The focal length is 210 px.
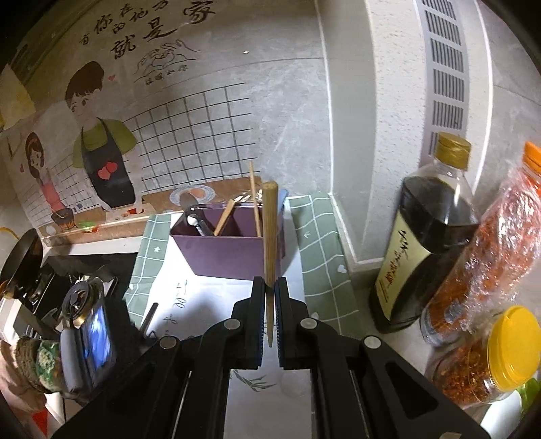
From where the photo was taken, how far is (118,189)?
1.423ft

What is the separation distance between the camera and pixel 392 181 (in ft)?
0.669

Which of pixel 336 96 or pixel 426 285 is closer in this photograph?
pixel 426 285

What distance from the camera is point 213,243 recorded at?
1.025 feet

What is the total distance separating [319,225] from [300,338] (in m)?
0.323

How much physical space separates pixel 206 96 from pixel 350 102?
9.85 inches

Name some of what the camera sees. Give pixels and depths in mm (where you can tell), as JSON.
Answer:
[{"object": "tabletop", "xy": [358, 290]}, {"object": "stove", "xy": [68, 270]}, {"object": "sauce bottle", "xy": [426, 243], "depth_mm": 140}, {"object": "holder", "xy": [233, 250], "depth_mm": 314}, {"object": "jar", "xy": [487, 358]}, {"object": "mat", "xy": [321, 256], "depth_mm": 346}]

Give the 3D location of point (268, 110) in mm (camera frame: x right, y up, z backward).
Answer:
(-2, 215, -332)

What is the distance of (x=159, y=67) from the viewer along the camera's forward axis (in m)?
0.259

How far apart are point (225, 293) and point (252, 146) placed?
0.278 m

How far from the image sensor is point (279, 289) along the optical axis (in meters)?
0.103

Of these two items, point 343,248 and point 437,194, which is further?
point 343,248

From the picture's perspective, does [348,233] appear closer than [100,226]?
Yes

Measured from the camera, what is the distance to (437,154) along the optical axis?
0.121m

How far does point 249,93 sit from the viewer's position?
0.309 metres

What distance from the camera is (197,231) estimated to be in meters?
0.389

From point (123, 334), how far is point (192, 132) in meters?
0.362

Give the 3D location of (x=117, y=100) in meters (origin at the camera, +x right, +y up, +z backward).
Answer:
(-0.324, 0.274, -0.288)
